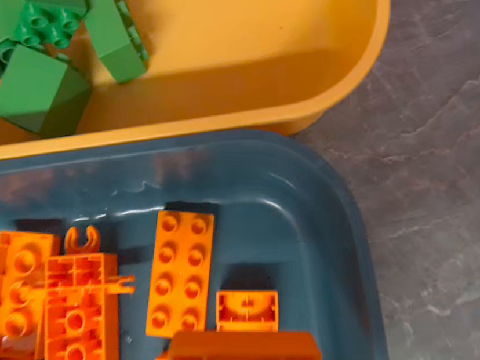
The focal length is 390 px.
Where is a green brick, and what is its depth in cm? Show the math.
Position in the image: (41, 98)
Edge pixels: (27, 130), (58, 57)
Size in the image = √((58 − 27)² + (130 − 57)²) = 79 px
True size ≈ 4.0 cm
Distance = focal length × true size ÷ size in the image = 390 × 4.0 ÷ 79 = 19.7 cm
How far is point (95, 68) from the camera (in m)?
0.24
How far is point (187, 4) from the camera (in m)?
0.24
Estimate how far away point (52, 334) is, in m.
0.20
